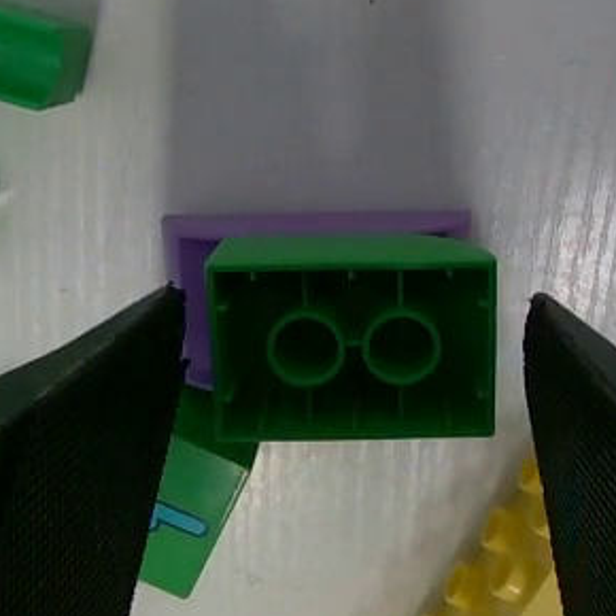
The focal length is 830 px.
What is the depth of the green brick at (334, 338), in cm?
13.8
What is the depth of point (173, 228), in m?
0.174
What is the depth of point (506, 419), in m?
0.185
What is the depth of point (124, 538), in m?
0.117
